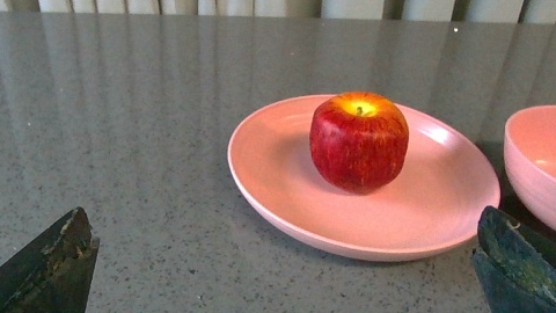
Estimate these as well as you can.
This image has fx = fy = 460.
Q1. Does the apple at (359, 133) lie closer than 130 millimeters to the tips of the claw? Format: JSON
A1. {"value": false}

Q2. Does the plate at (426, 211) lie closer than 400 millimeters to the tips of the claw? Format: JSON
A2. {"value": true}

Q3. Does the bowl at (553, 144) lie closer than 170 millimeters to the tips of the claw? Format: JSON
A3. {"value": false}

